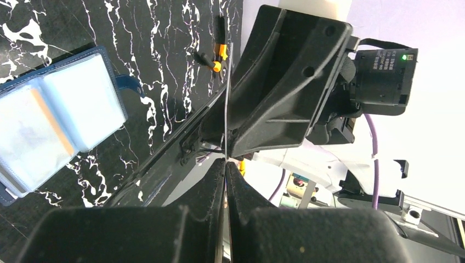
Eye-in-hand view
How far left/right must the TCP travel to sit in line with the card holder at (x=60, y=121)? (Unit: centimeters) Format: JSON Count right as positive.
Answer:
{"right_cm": -17.0}
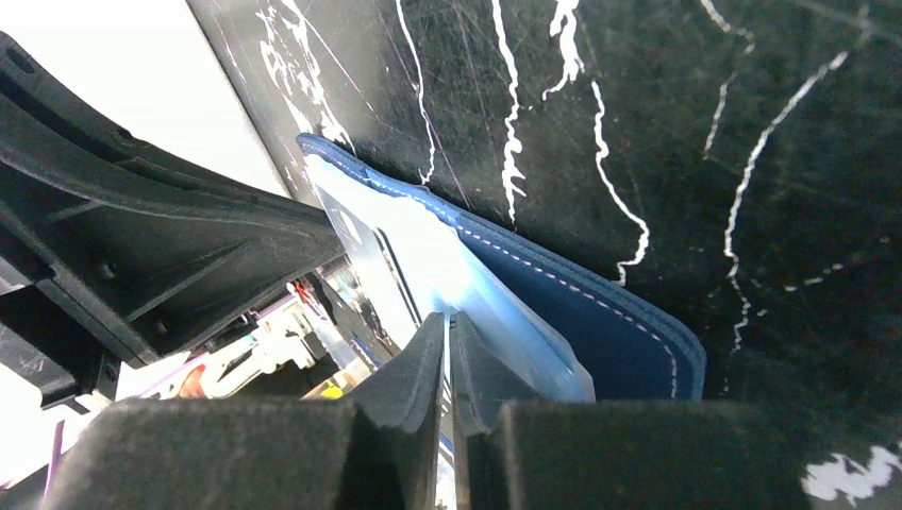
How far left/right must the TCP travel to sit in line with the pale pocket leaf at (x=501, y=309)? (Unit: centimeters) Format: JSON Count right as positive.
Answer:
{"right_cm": 1.4}
